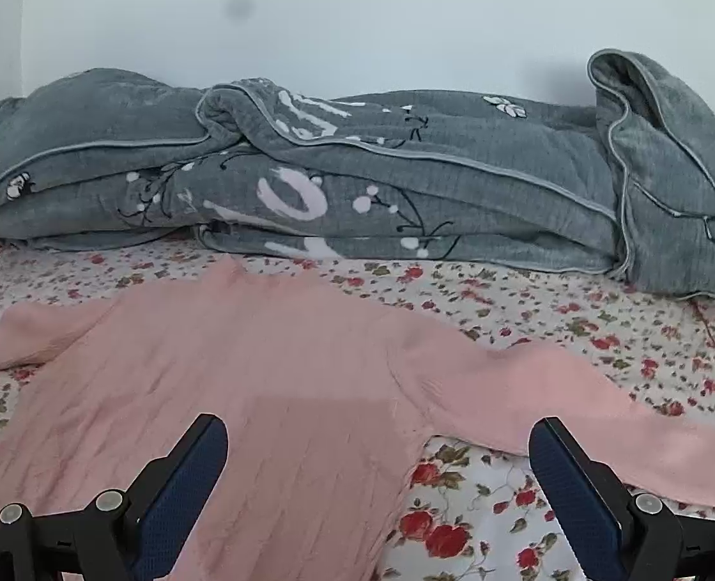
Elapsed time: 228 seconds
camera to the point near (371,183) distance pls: Around 49.5 cm.
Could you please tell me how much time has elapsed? 228 seconds
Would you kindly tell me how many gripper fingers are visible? Two gripper fingers
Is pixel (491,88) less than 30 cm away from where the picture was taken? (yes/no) No.
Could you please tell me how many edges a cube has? 12 edges
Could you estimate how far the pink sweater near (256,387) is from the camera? Around 29.7 cm.
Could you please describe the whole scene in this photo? A pink long-sleeved garment is spread out on a white sheet with a red floral print. Behind it, a folded grey blanket with a pale and dark pattern lies against a plain, light-coloured wall. Two dark gripper fingers reach in from the bottom of the view.
